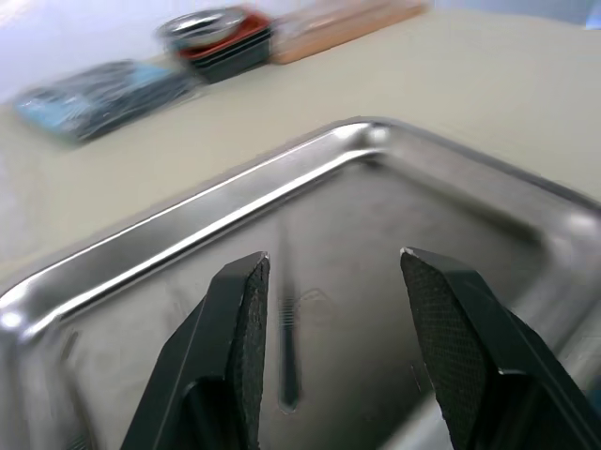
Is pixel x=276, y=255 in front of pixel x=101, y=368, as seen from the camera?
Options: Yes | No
No
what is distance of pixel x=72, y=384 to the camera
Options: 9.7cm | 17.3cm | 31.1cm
17.3cm
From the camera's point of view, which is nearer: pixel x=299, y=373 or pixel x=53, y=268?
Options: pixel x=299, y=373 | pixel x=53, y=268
pixel x=299, y=373
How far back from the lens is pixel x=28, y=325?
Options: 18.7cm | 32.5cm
18.7cm
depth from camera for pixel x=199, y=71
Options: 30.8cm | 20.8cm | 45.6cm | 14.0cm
45.6cm
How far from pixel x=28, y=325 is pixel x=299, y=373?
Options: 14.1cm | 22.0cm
14.1cm
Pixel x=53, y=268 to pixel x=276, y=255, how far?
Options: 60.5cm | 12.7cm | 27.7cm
12.7cm
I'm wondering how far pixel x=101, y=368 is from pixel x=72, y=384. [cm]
1.4cm
